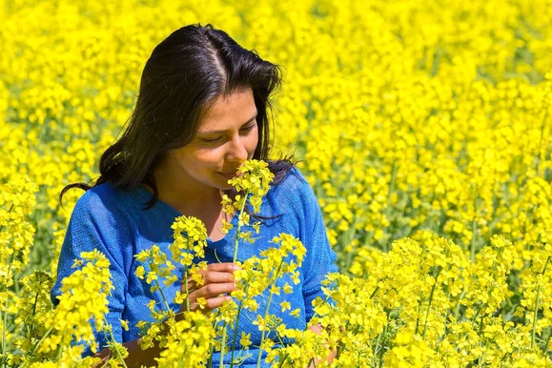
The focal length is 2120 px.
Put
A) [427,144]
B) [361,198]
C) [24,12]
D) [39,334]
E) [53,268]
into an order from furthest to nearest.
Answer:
[24,12] → [427,144] → [361,198] → [53,268] → [39,334]

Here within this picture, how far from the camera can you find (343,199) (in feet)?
31.2

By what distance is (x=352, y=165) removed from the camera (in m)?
10.6

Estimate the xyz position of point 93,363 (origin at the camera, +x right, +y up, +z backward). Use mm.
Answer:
(-442, -437, -5151)

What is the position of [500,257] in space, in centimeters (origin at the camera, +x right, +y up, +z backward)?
(62, -20, -588)

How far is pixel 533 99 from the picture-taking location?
1125 cm

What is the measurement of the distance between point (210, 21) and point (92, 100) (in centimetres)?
410

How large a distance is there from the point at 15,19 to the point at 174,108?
1081 centimetres

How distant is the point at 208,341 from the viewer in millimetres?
4391

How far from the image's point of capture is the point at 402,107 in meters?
11.4

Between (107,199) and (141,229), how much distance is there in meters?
0.13

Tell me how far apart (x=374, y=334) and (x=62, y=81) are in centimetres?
871

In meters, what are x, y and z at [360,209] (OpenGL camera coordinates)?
(0.38, -0.11, -9.59)

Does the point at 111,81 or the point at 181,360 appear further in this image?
the point at 111,81

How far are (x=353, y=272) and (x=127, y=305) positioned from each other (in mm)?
2404

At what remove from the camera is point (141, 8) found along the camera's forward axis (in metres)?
17.6

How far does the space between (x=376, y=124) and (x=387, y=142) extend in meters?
1.33

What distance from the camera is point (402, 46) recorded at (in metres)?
17.2

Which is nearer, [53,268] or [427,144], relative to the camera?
[53,268]

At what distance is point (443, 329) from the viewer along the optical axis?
5596mm

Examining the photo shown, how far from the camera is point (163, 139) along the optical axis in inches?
236

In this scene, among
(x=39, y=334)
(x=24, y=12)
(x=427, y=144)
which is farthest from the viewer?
(x=24, y=12)

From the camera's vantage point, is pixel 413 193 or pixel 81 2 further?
pixel 81 2
